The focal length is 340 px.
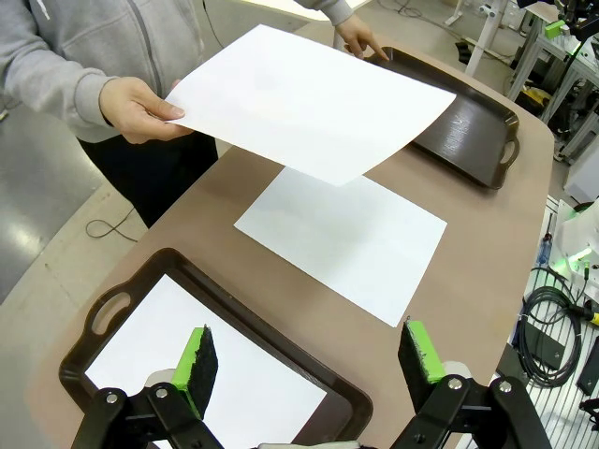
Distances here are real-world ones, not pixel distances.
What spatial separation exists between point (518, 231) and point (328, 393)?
468 millimetres

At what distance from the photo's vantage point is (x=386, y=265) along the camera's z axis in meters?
0.525

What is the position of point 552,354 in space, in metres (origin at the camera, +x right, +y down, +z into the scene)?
(0.575, 0.266, 0.602)

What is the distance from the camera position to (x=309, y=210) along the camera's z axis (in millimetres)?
563

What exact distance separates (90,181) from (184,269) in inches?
64.91

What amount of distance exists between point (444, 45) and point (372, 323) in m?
2.964

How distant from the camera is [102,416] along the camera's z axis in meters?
0.077

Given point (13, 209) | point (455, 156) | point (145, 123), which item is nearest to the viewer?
point (145, 123)

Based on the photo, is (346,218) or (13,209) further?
(13,209)

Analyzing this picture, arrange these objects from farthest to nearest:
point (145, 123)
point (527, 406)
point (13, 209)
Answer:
point (13, 209) → point (145, 123) → point (527, 406)

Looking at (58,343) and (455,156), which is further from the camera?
(455,156)

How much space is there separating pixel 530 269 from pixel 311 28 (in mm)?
2581

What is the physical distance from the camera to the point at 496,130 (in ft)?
2.223

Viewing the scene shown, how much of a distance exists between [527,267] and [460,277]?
0.159 metres

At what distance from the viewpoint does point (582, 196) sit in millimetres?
1661

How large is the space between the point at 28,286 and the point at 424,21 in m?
3.851

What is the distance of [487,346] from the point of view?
1.549ft

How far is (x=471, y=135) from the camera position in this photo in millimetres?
664

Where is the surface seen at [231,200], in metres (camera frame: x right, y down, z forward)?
(-0.126, -0.068, 0.564)

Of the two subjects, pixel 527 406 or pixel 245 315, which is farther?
pixel 245 315

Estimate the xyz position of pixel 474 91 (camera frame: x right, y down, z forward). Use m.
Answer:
(0.413, -0.366, 0.698)

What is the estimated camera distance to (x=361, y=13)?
2.666m

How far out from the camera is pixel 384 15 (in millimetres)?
2673
